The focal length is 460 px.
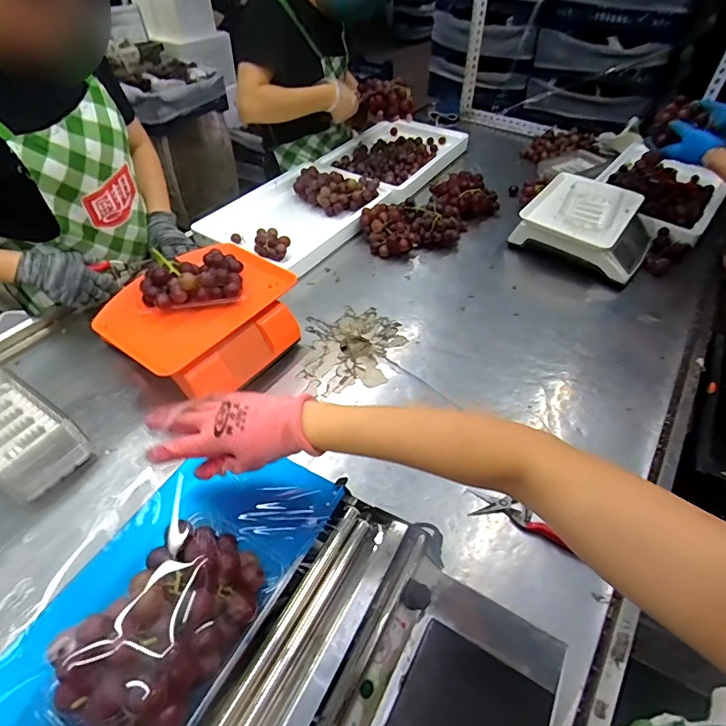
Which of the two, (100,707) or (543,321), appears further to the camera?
(543,321)

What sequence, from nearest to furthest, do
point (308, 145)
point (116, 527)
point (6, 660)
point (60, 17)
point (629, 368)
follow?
point (6, 660) < point (116, 527) < point (60, 17) < point (629, 368) < point (308, 145)

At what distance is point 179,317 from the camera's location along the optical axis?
2.485ft

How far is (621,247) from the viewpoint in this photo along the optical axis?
102.2 cm

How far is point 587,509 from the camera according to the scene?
11.81 inches

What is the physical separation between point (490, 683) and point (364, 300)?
2.342 ft

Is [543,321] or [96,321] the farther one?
[543,321]

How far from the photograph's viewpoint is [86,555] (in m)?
0.375

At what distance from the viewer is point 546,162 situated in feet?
4.816

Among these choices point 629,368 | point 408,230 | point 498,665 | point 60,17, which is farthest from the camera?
point 408,230

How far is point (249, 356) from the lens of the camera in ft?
2.594

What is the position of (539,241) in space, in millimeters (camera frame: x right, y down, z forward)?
(409, -282, 1058)

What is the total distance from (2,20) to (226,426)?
66.3 centimetres

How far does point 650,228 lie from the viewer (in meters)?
1.095

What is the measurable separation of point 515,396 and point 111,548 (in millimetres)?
643

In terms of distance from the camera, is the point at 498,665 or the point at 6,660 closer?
the point at 6,660

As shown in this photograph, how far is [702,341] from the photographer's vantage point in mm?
880

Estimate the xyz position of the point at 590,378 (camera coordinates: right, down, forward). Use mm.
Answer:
(423, 29, 849)

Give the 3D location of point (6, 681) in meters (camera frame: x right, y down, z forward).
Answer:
(-0.250, 0.223, 0.320)

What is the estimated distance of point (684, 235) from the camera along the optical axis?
1.054 metres

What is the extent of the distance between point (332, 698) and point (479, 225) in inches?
43.93

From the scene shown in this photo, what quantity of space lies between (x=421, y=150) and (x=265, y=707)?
152.2cm

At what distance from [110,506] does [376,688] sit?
0.291 metres
